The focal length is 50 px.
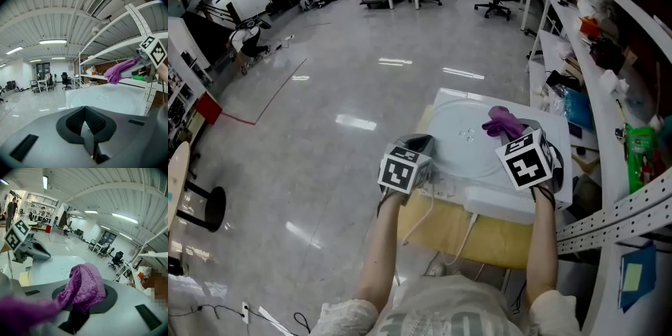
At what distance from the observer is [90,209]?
3.101 meters

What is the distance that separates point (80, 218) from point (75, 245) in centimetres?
431.8

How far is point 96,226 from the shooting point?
16.331 feet

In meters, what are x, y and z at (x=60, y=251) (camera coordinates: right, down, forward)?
(-1.032, -0.008, 2.067)

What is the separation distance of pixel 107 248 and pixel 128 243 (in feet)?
10.256

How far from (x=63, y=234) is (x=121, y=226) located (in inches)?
196.63

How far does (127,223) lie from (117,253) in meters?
2.027

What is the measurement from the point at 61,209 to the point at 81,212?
102.05 inches

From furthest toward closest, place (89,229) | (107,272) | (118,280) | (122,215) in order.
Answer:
(89,229) > (107,272) > (118,280) > (122,215)

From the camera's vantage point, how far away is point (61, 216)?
4.701 meters

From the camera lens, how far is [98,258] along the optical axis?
336.6cm

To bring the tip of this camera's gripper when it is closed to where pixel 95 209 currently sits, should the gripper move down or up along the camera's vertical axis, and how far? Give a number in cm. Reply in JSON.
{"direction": "up", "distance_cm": 304.7}

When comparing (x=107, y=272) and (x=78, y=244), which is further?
(x=78, y=244)

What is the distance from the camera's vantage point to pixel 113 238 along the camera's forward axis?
16.630 feet

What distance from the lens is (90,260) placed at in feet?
8.674

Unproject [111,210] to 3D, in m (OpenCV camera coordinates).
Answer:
(1.514, -2.295, 2.044)

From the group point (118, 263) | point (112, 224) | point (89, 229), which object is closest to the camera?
point (118, 263)

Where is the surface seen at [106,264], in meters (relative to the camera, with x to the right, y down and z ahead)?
(1.461, 0.825, 2.989)

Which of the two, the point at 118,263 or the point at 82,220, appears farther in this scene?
the point at 82,220

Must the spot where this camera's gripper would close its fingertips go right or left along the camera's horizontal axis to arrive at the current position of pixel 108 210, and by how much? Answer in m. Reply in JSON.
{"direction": "right", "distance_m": 1.388}

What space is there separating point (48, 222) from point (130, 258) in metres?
8.520

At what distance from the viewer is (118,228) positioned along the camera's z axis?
12.582 feet

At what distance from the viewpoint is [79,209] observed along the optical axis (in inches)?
148.07

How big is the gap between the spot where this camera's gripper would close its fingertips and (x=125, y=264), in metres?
3.235

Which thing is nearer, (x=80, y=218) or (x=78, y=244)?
(x=78, y=244)

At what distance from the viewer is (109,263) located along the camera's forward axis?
3.246 meters

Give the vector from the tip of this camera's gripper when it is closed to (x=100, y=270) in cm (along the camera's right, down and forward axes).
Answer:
(81.4, 84.2, 211.5)
